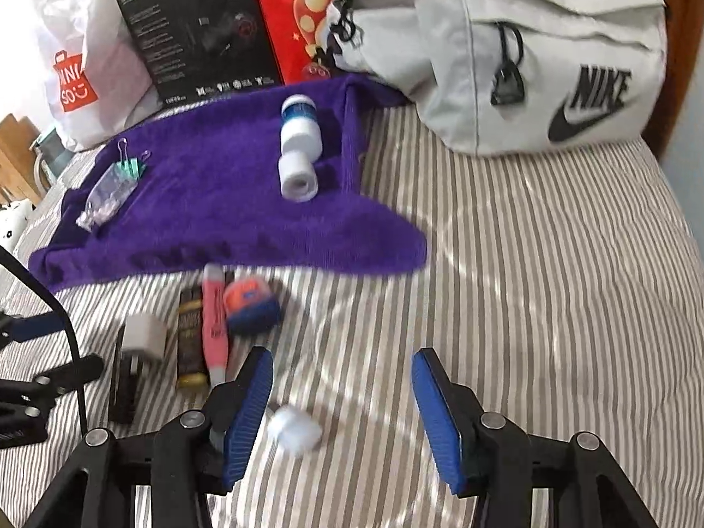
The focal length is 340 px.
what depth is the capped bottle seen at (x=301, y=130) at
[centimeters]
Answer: 26.4 cm.
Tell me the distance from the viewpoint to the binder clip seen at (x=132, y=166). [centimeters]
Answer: 32.8 cm.
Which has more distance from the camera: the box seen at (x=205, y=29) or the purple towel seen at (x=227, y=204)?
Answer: The box.
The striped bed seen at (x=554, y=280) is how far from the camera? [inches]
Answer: 7.8 in.
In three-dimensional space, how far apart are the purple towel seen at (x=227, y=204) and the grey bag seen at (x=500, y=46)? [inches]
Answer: 10.1 in.
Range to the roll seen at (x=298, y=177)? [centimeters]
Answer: 24.6 cm.
